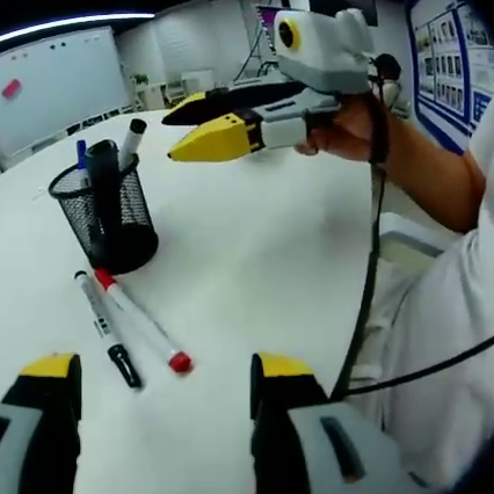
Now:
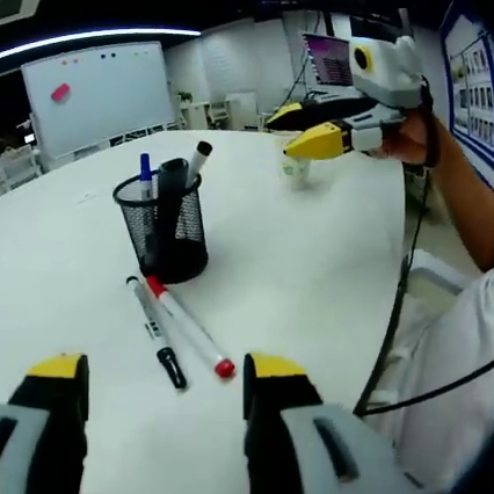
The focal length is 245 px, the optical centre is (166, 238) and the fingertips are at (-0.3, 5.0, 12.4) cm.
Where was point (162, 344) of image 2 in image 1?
[112, 341]
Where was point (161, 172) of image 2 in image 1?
[88, 157]
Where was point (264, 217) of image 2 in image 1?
[218, 192]
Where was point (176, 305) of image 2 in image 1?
[125, 297]
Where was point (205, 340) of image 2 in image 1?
[157, 333]
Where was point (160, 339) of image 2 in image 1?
[109, 336]
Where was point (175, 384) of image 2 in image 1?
[129, 383]
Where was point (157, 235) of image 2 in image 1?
[99, 225]
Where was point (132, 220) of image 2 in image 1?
[73, 212]
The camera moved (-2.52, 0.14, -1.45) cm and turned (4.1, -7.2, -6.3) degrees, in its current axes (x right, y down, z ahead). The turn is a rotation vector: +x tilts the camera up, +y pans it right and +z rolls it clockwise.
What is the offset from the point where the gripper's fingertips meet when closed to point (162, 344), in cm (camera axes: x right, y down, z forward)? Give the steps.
Match in image 1: (112, 341)
Lens distortion: too large to triangulate
Depth ≈ 18.1 cm
Right of the camera ≈ -0.3 cm
Down from the camera ≈ 8.4 cm
Offset = (right, down, depth) - fingertips = (-0.3, 8.4, 18.1) - (-0.3, 5.0, 12.4) = (0.0, 3.4, 5.7) cm
Would closing now pinch that exact spot? no
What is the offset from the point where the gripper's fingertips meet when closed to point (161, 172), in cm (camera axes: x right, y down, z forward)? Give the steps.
Match in image 1: (88, 157)
Lens distortion: too large to triangulate
Depth ≈ 18.1 cm
Right of the camera = (x - centre x) × depth / focal length = (161 - 166) × 18.1 / 245 = -0.4 cm
Down from the camera = (y - centre y) × depth / focal length = (172 - 238) × 18.1 / 245 = -4.9 cm
Offset = (right, down, depth) - fingertips = (-0.4, -4.9, 18.1) - (-0.3, 5.0, 12.4) = (-0.1, -9.9, 5.7) cm
Would closing now pinch that exact spot? no
